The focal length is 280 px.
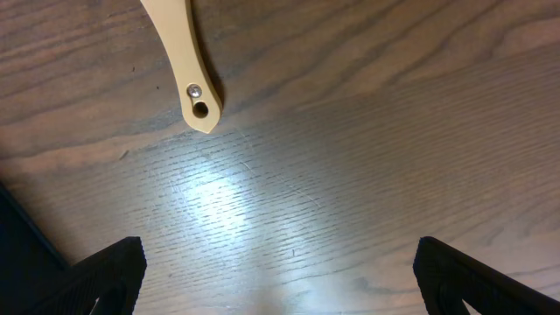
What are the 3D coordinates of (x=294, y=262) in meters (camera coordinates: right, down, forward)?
(0.016, 0.099, 0.265)

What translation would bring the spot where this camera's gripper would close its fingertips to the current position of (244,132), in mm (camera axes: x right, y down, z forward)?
(-24, -52, 116)

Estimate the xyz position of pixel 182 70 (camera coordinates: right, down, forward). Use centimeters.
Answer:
(-5.9, -5.3, 17.5)

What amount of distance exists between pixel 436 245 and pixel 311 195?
15.3 cm

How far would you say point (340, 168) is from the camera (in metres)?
0.23

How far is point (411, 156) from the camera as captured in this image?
0.23 metres

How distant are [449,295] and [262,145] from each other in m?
0.15

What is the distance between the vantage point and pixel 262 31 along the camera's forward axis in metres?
0.18

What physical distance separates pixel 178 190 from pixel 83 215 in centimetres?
8.2

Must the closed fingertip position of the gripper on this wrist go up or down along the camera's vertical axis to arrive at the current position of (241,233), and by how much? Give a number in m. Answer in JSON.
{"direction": "down", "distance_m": 0.032}

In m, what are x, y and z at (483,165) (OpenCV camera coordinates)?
(0.172, 0.008, 0.235)

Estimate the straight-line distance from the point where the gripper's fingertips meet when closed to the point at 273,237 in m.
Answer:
0.16

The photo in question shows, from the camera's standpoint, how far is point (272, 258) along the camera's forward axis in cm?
26.1

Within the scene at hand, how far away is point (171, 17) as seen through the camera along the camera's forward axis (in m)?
0.16

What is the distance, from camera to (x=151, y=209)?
232mm

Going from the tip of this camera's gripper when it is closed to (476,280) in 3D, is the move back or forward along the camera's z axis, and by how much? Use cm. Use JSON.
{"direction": "back", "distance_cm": 2.8}

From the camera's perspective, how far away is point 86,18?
17.4 cm

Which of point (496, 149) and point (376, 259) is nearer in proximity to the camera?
point (496, 149)

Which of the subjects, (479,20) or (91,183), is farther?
(91,183)

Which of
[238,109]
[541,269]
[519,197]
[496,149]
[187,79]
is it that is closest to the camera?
[187,79]

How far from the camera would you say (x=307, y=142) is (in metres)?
0.22

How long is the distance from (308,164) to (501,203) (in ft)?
0.60

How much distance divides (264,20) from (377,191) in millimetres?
159

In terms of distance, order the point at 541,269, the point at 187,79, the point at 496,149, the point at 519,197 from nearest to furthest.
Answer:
the point at 187,79 < the point at 496,149 < the point at 519,197 < the point at 541,269

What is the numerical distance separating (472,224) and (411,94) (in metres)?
0.15

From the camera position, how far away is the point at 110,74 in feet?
0.62
